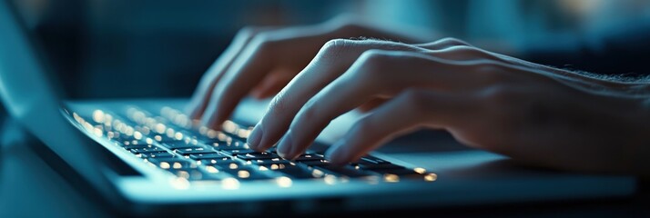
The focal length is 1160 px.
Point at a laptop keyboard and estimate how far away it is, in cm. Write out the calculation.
Pixel: (223, 151)
Endpoints: (76, 118), (433, 178)
Apparent span = √((433 − 76)² + (178 − 118)²) = 362 px
True span ≈ 22.0 cm
Depth = focal length × true span / apparent span = 1160 × 22.0 / 362 = 70.5 cm
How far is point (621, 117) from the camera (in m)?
0.668
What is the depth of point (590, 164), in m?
0.626
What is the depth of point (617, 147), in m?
0.647
